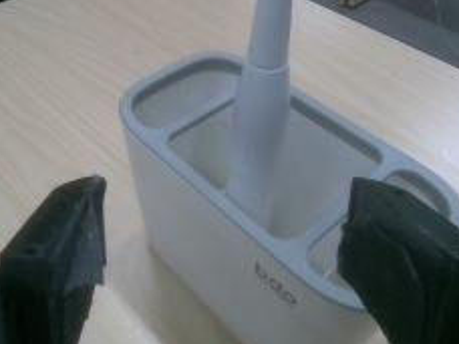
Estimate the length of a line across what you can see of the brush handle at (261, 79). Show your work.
Actual size ≈ 1.8 cm
Edges: (241, 76), (289, 83)
Size in pixels = √((289 − 241)² + (83 − 76)²) = 49 px
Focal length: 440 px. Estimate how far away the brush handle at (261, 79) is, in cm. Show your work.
Distance = focal length × actual size ÷ size in pixels = 440 × 1.8 ÷ 49 = 16.2 cm
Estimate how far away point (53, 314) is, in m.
0.067
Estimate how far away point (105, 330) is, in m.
0.251
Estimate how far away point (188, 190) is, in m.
0.179
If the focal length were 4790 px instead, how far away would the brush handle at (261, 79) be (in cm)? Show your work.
Distance = focal length × actual size ÷ size in pixels = 4790 × 1.8 ÷ 49 = 176.0 cm
